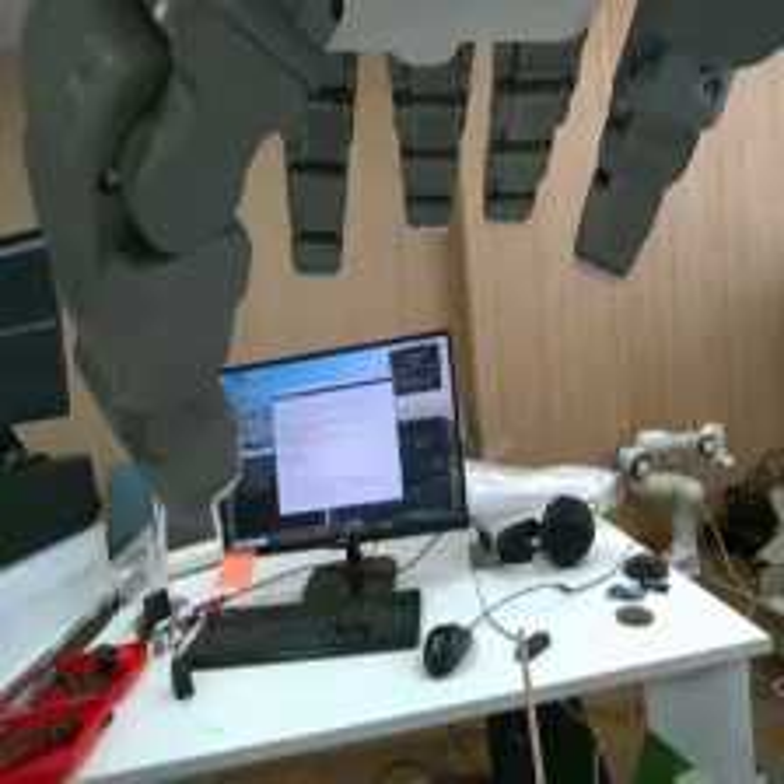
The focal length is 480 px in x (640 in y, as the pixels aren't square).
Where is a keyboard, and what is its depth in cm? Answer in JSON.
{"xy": [390, 621], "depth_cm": 85.4}
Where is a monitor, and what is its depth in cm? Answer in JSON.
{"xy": [348, 446], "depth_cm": 102.7}
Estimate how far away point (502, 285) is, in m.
2.468
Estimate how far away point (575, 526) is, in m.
0.963
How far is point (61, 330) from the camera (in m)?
1.035
